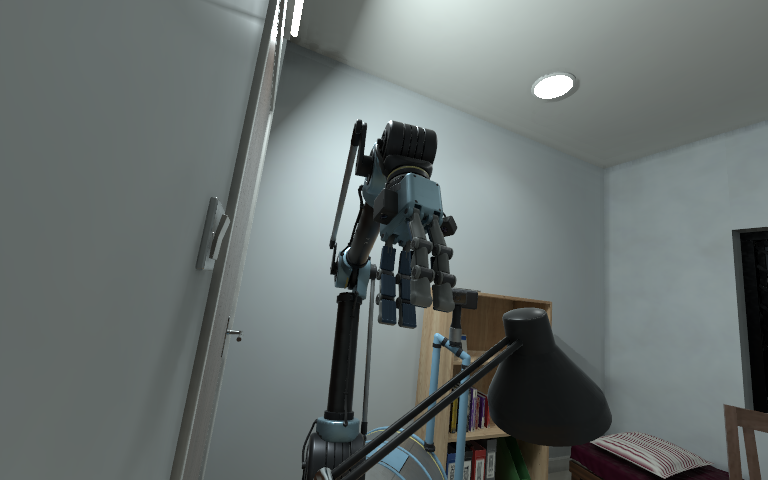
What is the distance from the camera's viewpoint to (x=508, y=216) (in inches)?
95.97

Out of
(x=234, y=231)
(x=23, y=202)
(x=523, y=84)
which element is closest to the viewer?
(x=23, y=202)

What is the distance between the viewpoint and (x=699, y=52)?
63.37 inches

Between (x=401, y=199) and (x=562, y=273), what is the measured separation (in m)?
2.747

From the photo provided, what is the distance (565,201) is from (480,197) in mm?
990

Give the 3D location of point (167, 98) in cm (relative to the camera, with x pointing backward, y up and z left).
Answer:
(-17.1, 8.1, 12.4)

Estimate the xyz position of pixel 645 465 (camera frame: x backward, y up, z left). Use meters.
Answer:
(-1.794, -1.357, -1.573)

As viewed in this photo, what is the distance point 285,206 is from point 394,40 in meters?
1.173

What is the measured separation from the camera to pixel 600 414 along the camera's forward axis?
317mm

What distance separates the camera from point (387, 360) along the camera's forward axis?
74.73 inches

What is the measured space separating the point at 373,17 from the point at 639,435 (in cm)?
323.7

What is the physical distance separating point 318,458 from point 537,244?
240.4 centimetres

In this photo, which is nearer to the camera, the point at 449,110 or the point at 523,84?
the point at 523,84

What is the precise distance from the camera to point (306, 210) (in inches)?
70.63

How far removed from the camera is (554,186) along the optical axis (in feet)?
8.851

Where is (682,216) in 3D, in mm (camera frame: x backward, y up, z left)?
(-2387, 188, -2390)

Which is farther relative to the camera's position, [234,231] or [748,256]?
[748,256]

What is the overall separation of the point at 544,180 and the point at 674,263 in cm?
117.7

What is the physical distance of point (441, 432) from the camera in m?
1.648

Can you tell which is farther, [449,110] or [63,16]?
[449,110]

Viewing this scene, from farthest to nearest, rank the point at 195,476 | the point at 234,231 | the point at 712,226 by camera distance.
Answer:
the point at 712,226 → the point at 195,476 → the point at 234,231

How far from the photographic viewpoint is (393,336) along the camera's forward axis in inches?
76.04

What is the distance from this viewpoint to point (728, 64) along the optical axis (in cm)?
166.2
